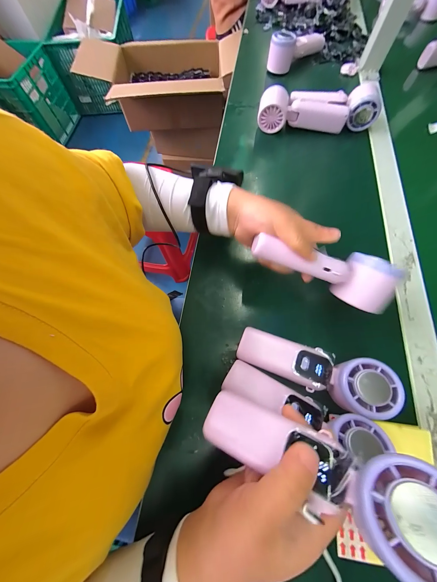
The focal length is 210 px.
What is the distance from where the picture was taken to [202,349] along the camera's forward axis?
0.286m

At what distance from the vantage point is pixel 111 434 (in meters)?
0.164

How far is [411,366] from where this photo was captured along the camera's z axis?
26.7cm

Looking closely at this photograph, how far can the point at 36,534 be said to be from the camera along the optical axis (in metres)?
0.121

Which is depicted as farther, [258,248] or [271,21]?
[271,21]

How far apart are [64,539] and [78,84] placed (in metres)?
2.451

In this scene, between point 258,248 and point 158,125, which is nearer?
point 258,248

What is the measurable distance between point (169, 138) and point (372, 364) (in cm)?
133.8

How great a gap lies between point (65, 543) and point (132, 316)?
145mm

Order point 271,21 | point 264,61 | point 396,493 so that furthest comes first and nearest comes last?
point 271,21 > point 264,61 > point 396,493

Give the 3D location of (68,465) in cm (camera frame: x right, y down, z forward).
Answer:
(-10.1, 11.8, 14.2)

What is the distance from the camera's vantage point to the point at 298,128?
0.430 m

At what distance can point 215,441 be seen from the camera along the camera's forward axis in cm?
17.8

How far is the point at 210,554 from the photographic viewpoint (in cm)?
13.8

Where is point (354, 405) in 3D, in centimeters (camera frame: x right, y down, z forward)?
(13.5, 11.3, 20.8)

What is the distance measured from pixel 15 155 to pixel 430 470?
0.322m

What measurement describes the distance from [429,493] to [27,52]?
2425mm

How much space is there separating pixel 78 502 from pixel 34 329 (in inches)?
4.66

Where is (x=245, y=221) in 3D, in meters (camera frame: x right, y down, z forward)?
(0.030, -0.080, 0.242)

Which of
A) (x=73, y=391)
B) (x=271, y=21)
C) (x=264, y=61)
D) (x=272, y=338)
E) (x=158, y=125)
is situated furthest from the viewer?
(x=158, y=125)

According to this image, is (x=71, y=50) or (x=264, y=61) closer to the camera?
(x=264, y=61)

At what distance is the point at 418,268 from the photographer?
1.027ft

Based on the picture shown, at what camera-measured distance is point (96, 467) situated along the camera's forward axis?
15.2cm
